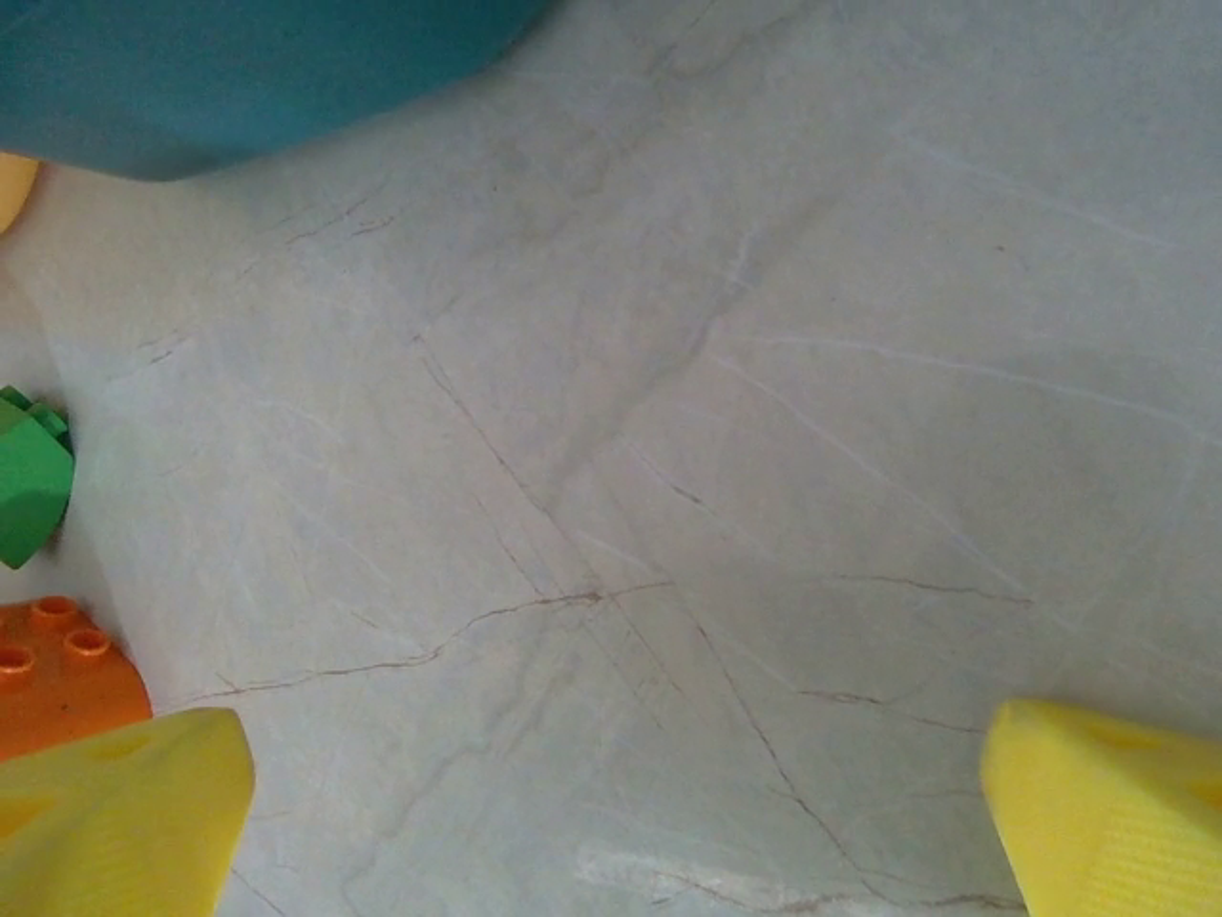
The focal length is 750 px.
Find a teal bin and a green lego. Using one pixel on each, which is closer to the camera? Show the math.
Teal bin: at (121, 86), depth ~ 10.7 cm
Green lego: at (35, 447), depth ~ 18.7 cm
Compare the depths: 10.7 < 18.7
Closer: teal bin
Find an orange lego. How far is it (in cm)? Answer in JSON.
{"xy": [69, 686], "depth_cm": 17.1}
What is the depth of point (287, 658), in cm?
15.8
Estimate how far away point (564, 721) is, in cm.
12.5
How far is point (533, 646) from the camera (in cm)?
12.8
